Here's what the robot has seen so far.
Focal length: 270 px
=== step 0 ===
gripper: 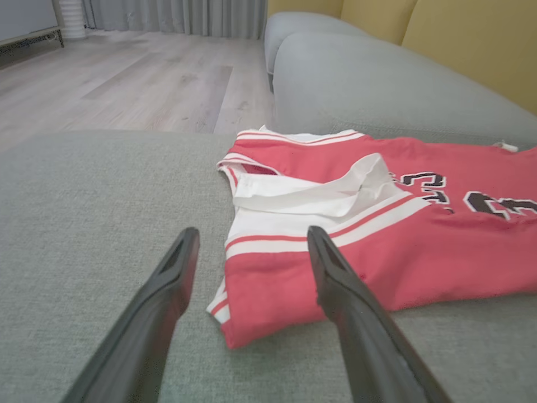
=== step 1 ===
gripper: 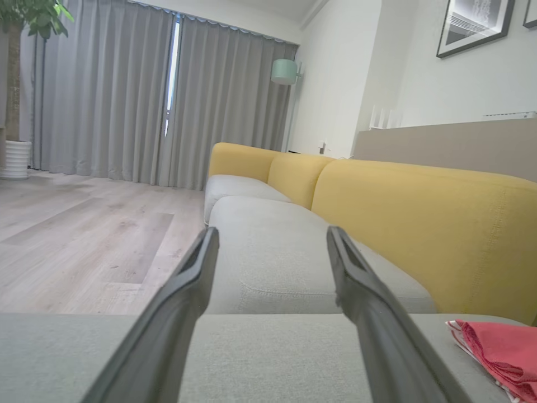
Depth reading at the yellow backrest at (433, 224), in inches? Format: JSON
{"result_in": 31.5}
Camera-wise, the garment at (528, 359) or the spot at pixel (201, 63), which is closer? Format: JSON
{"result": "garment at (528, 359)"}
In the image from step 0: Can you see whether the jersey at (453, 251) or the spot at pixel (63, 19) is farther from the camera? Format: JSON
{"result": "spot at pixel (63, 19)"}
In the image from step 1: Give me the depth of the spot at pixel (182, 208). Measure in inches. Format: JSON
{"result_in": 98.0}
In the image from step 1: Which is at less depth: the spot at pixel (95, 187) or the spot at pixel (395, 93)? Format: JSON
{"result": "spot at pixel (395, 93)"}
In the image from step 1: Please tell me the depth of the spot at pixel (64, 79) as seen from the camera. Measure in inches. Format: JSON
{"result_in": 120.5}
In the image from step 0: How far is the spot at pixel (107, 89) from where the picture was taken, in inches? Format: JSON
{"result_in": 57.8}
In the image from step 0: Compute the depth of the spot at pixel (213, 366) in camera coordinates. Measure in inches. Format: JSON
{"result_in": 4.8}
